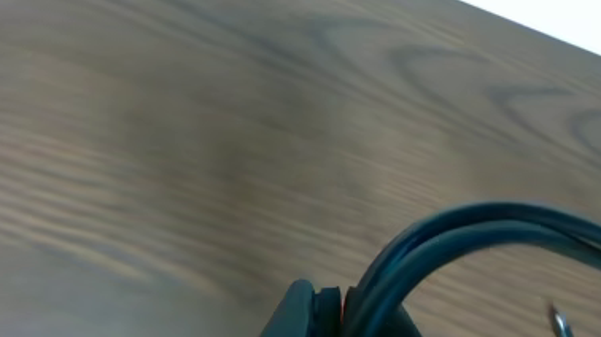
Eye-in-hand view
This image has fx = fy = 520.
- How far is the surface at (366, 232) away from the surface at (37, 310) (centimeters)?
- 24.1 centimetres
- which one closer to camera, the surface at (465, 27) or the surface at (201, 26)?
- the surface at (201, 26)
- How far does the camera sit from the surface at (414, 16) (centimeters)?
- 51.5 centimetres
- From the camera's point of view, is the surface at (353, 264) or the surface at (37, 310) farther away?
- the surface at (353, 264)
- Find the distance between the surface at (366, 232) and the camera. [centimeters]
- 43.0 centimetres
- The surface at (414, 16) to the surface at (465, 27), how far (centimeters)?
- 5.9 centimetres
